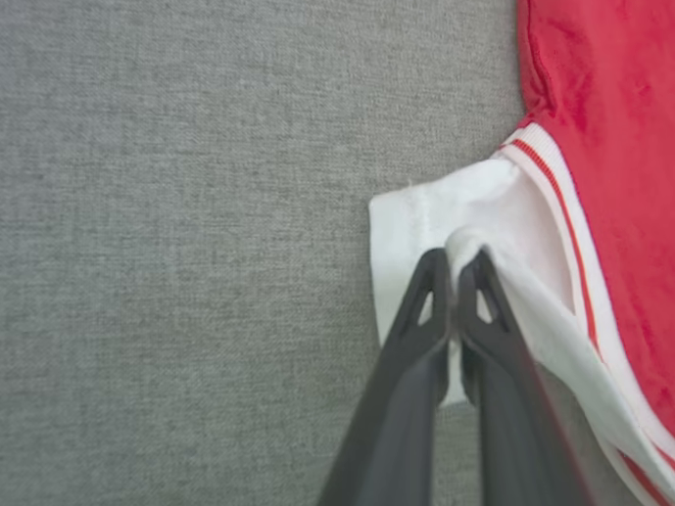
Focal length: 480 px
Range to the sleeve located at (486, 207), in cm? 14.6 cm
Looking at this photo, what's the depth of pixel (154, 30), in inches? 5.9 in
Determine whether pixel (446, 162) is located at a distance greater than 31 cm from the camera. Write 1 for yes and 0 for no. 0
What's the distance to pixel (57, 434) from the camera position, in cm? 13.5 cm
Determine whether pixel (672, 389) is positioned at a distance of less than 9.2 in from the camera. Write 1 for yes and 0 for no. 1
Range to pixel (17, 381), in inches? 5.3 in
